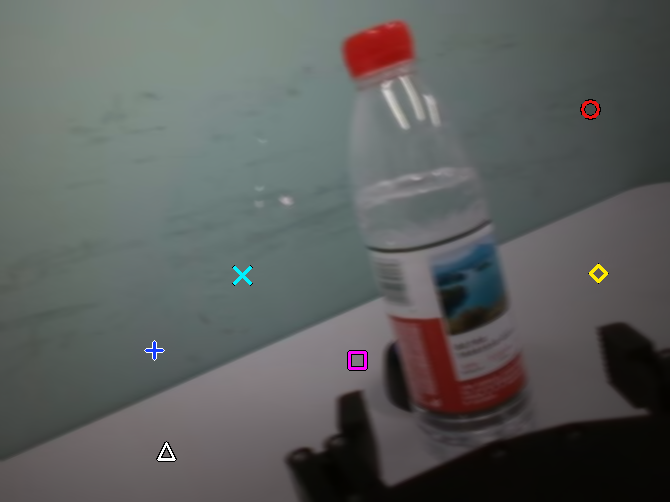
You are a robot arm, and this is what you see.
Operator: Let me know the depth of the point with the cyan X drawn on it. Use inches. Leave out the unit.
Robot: 22.5
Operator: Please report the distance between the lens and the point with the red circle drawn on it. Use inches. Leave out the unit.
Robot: 29.0
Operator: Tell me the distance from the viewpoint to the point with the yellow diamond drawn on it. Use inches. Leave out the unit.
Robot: 21.6
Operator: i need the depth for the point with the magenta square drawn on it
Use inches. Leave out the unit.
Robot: 19.9
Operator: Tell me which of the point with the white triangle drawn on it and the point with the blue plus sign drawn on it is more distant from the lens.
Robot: point with the blue plus sign drawn on it
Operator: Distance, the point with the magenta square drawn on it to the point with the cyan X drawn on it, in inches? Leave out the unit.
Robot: 5.5
